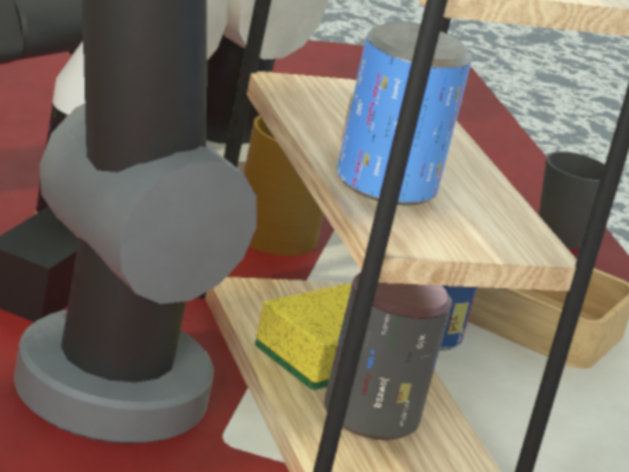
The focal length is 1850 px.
[INFO] farther from camera (point [134, 415] vs point [313, 240]): point [313, 240]
[INFO] depth order the can seen at [393, 358] vs point [301, 256] - farther: point [301, 256]
[INFO] direct distance the can seen at [393, 358]–the cup seen at [569, 194]: 0.50 meters
[INFO] the cup seen at [569, 194] range from camera: 1.77 meters
[INFO] camera proximity point [75, 44] vs point [242, 207]: point [242, 207]
[INFO] true distance point [242, 207] to point [75, 44]: 0.38 meters
[INFO] larger camera distance point [351, 155] or point [601, 335]: point [601, 335]
